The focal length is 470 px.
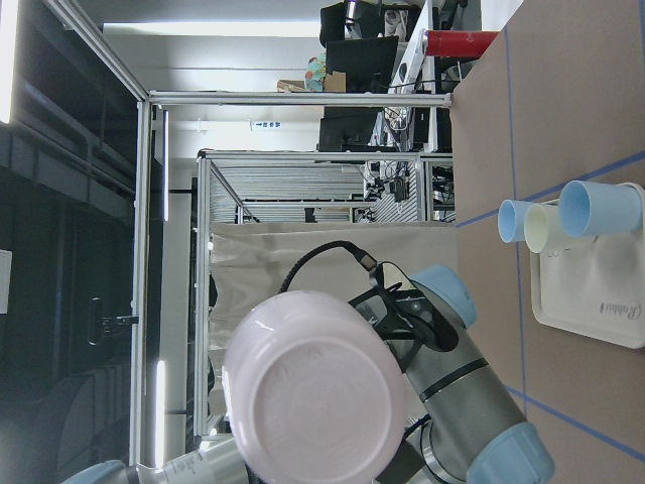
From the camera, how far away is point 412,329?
406 mm

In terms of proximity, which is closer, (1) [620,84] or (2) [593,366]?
(1) [620,84]

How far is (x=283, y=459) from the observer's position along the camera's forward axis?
22.3 cm

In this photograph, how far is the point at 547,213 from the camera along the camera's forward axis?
2.282 feet

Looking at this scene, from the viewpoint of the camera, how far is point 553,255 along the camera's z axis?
2.720 ft

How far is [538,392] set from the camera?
0.89m

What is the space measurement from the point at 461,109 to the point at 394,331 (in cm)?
107.6

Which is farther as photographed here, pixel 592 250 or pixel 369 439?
pixel 592 250

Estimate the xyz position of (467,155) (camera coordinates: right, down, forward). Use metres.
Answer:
(0.394, -0.233, 1.283)

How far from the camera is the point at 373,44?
2065mm

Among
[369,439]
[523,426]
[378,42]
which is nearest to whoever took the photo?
[369,439]

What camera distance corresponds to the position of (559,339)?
2.680ft

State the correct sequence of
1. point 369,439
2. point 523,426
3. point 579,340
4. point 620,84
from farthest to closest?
point 579,340 > point 620,84 > point 523,426 > point 369,439

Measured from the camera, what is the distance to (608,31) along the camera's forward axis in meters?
0.68

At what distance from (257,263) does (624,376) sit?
1.44 meters

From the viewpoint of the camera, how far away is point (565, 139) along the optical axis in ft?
2.60

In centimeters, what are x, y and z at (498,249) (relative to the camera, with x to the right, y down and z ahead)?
(40.3, 2.1, 107.6)

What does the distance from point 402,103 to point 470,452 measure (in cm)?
114.8

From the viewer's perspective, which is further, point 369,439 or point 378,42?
point 378,42

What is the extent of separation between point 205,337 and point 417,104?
1.20 metres

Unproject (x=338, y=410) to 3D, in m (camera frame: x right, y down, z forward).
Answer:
(0.007, 0.084, 0.230)

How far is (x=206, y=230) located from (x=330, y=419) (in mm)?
1785

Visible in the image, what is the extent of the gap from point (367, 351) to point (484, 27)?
4.719 ft
